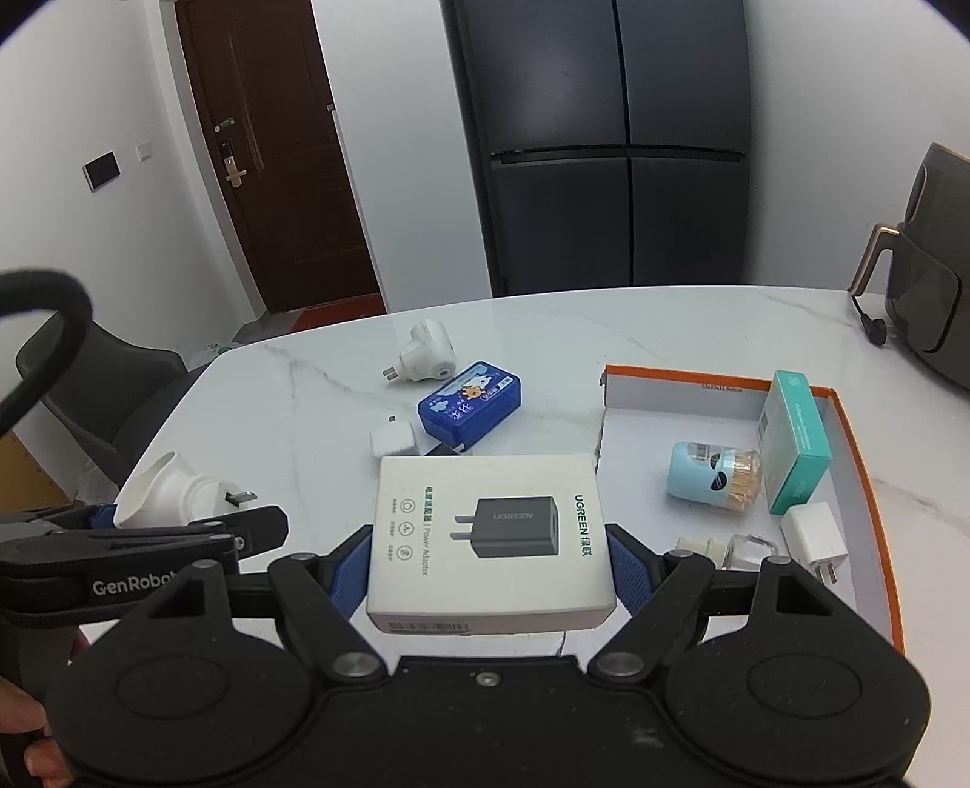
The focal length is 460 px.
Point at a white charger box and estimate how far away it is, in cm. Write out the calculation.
Position in the image: (488, 534)
Edges: (372, 546), (606, 543)
Apparent size = √((606 - 372)² + (546 - 543)²) = 234 px
Actual size ≈ 6.6 cm
Distance from the camera = focal length × actual size / apparent size = 460 × 6.6 / 234 = 13.0 cm
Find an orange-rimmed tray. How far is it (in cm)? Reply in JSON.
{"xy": [867, 498], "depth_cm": 25.3}
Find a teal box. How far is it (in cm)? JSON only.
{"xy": [795, 443], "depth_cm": 27.1}
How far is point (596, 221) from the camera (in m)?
1.239
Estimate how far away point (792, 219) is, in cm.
99.4
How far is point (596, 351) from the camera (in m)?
0.504
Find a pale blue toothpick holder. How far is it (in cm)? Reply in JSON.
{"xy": [713, 479], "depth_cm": 30.0}
